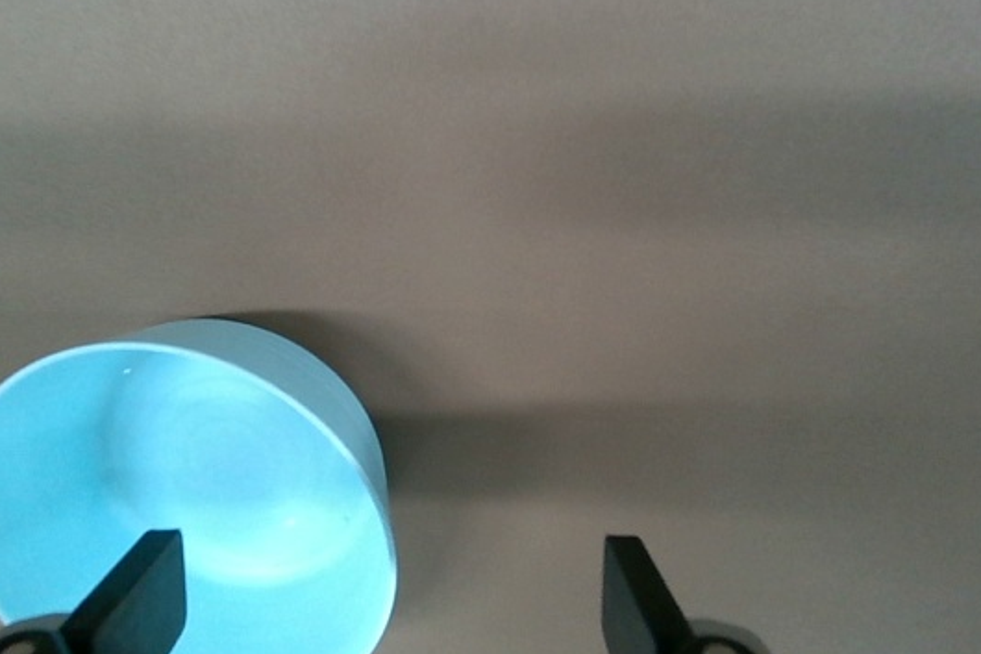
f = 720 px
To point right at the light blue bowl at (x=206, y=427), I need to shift 6.3 centimeters left and 1.1 centimeters up.
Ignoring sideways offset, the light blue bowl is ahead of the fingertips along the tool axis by 6.0 centimeters.
